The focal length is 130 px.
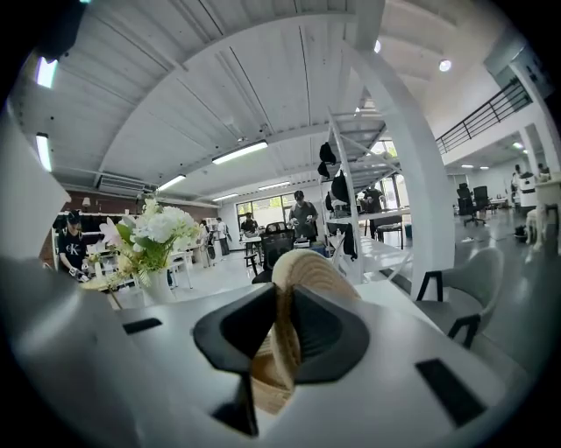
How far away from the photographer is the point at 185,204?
4679 millimetres

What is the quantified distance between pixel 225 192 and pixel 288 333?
5.439 metres

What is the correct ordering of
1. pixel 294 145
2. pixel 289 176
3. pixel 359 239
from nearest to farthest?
pixel 359 239 → pixel 294 145 → pixel 289 176

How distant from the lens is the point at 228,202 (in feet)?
16.828

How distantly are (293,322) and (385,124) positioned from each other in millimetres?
1597

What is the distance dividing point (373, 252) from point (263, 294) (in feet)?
5.166

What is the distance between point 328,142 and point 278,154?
7.781 feet

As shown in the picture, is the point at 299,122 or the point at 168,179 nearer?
the point at 299,122

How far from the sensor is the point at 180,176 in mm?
2606

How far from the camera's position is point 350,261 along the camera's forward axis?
1200mm

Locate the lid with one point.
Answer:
(307, 269)

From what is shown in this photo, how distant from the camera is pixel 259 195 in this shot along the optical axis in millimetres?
4838

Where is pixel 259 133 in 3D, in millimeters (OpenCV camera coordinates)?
(-506, -1722, 2334)

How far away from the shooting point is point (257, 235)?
4.129m

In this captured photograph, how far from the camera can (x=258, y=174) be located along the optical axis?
172.69 inches

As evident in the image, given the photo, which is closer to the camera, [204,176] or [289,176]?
[204,176]

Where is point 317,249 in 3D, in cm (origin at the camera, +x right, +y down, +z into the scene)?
(45.8, 41.3, 177.1)

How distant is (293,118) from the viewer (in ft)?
6.716
